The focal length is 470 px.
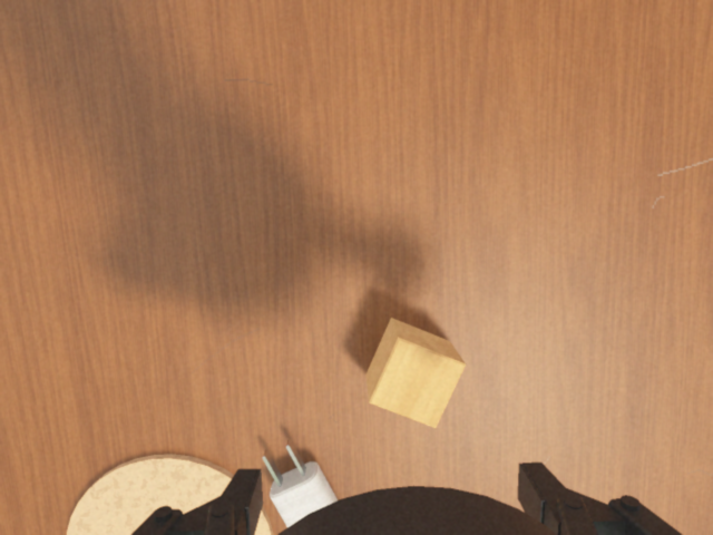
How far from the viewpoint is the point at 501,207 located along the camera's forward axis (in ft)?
0.719

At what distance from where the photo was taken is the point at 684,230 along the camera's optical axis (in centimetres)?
22.3

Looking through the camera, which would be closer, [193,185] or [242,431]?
[193,185]

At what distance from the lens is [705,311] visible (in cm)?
23.0

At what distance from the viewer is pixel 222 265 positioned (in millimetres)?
220

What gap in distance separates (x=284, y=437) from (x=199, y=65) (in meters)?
0.179

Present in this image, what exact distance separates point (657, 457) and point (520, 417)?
76mm

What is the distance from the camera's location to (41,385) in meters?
0.228

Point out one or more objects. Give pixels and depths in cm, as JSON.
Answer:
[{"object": "plug", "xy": [298, 487], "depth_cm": 22.2}, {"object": "block", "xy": [413, 372], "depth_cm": 19.9}]

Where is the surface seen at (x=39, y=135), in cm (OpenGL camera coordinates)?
(-14.0, 5.8, -20.9)

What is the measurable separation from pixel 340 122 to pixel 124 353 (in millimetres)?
150

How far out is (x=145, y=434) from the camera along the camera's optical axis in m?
0.234

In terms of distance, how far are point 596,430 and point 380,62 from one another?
20.8 centimetres

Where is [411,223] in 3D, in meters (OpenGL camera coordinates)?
(0.026, 0.020, -0.219)

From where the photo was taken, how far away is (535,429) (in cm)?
23.9

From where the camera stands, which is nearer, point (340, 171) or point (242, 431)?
point (340, 171)

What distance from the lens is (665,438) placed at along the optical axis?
24.1cm
